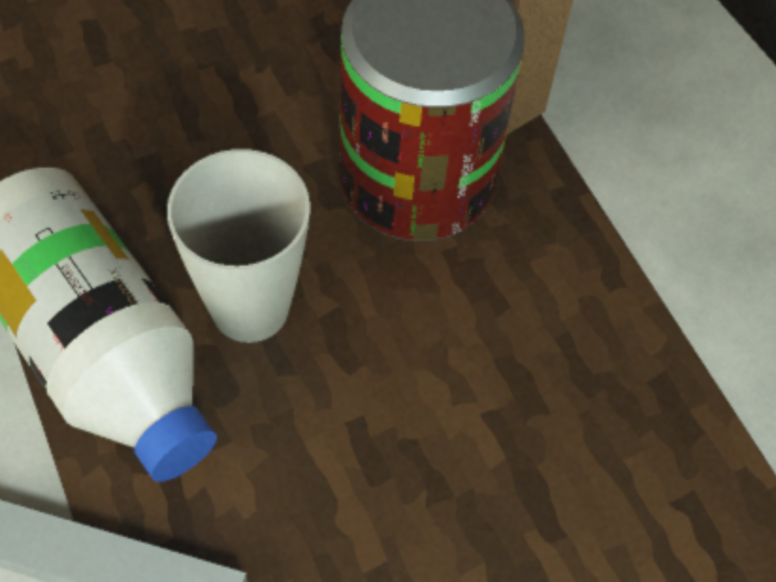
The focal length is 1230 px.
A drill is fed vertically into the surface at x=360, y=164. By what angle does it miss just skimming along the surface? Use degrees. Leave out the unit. 0
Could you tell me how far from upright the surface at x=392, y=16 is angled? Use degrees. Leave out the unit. 90
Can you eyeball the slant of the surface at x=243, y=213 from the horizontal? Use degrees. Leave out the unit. 83
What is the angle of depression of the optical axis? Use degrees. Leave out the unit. 61
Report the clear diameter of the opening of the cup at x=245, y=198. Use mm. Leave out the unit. 53
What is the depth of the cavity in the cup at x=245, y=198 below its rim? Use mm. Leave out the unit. 80
